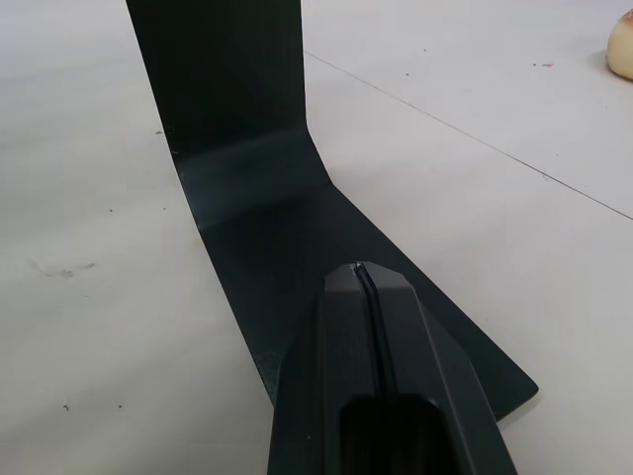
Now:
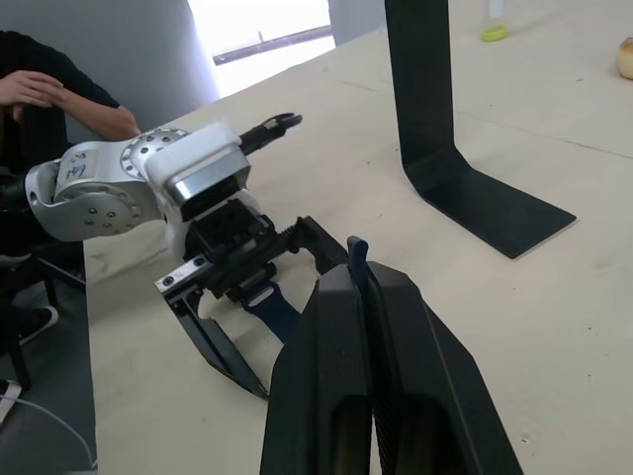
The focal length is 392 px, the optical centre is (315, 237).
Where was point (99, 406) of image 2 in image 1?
out of view
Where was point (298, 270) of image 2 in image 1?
out of view
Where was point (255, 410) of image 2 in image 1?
out of view
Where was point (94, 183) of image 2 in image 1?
out of view
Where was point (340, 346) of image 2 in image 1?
on the gripper
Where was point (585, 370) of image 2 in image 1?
out of view
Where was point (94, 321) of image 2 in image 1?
out of view
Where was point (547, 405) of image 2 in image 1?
out of view
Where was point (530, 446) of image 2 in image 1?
out of view
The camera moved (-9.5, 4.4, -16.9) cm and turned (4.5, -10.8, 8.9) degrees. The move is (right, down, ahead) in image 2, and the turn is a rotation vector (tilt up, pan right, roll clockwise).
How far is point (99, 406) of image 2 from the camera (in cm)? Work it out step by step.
Match in image 1: out of view, so can't triangulate
Depth by eye ~ 23.3 cm
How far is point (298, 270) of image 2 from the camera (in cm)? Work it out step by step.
Match in image 1: out of view, so can't triangulate
Depth by eye ~ 28.1 cm
